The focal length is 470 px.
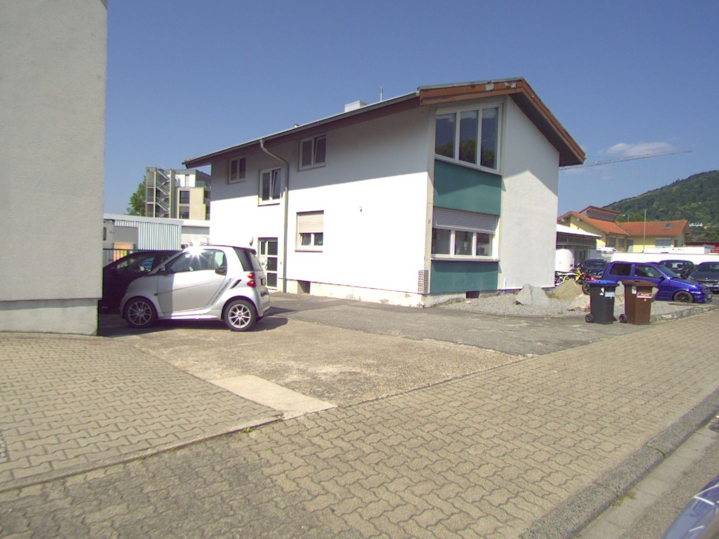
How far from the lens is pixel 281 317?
1028 cm

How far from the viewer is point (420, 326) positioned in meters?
9.18

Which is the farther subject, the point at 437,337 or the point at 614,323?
the point at 614,323

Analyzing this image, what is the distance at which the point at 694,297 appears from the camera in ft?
52.2

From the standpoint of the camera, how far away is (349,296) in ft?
49.5

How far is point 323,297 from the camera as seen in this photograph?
15205 millimetres

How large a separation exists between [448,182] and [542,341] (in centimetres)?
681

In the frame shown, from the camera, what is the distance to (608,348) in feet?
24.4

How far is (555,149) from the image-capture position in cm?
1808

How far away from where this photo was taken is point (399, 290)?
535 inches

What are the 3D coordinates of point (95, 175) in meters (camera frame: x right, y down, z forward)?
(-4.10, -1.41, 7.03)

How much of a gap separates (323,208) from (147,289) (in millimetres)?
8537

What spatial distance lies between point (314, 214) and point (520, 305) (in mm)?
7470

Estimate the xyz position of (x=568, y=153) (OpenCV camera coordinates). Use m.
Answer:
(8.05, -4.32, 18.60)

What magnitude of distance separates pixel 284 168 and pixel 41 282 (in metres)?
11.7

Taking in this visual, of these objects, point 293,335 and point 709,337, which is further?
point 709,337

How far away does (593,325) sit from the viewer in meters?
10.0

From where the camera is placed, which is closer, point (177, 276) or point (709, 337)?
point (177, 276)

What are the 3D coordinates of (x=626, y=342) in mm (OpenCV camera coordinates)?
(4437, 1167, 8126)

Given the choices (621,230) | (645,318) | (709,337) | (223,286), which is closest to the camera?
(223,286)

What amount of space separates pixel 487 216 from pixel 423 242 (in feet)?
10.8

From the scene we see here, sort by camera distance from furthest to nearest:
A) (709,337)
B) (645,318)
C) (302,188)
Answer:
(302,188) → (645,318) → (709,337)

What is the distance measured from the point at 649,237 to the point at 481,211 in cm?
6944
